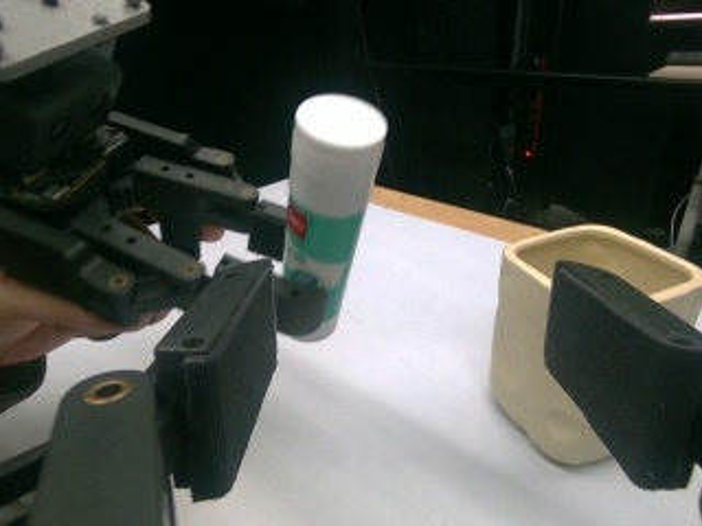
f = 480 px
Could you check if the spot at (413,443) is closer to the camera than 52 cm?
Yes.
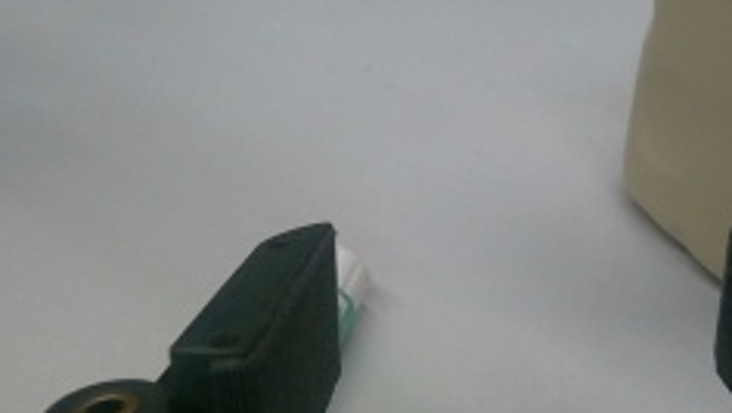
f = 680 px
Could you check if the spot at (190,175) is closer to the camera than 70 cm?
Yes.
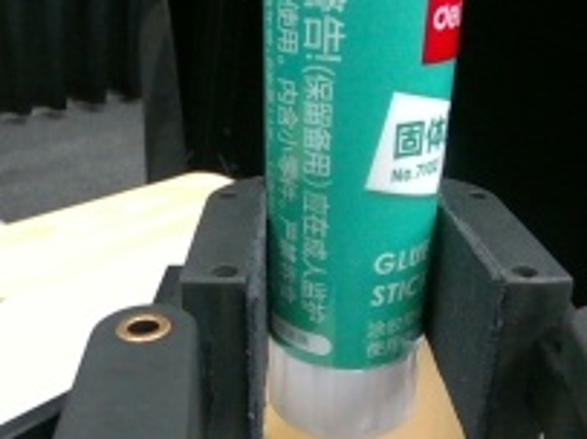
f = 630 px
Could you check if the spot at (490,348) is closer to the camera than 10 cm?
Yes.
